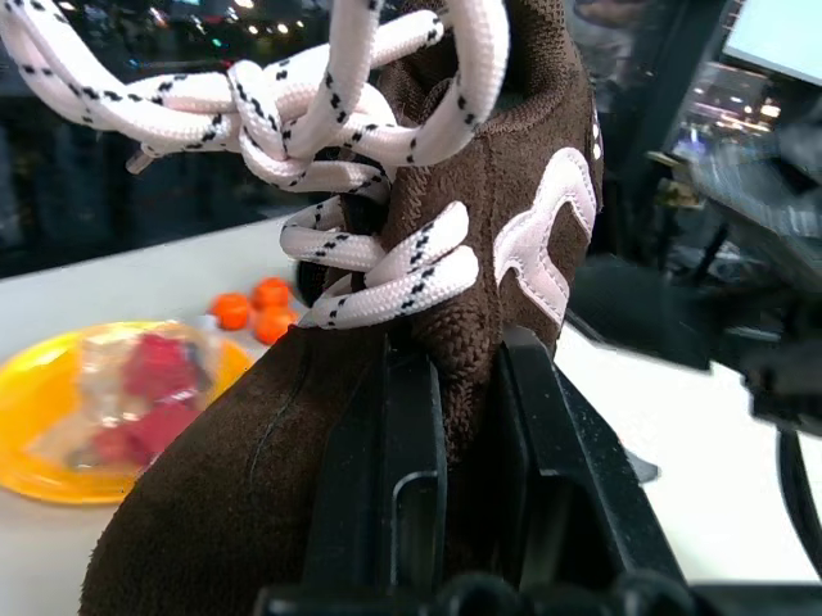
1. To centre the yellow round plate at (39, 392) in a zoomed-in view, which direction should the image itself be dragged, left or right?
right
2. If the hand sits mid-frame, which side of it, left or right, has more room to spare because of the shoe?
right
